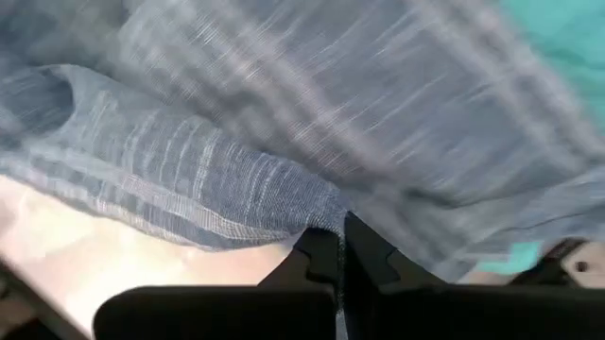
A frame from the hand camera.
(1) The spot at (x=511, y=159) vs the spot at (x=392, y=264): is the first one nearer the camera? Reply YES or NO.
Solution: NO
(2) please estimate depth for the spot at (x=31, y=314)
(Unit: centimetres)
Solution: Looks like 30.9 cm.
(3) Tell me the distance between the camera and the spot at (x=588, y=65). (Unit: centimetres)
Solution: It's 15.9 cm away.
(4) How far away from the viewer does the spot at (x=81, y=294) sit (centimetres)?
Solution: The camera is 30.5 cm from the spot at (x=81, y=294).
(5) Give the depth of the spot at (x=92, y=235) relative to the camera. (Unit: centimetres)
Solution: Approximately 29.6 cm.
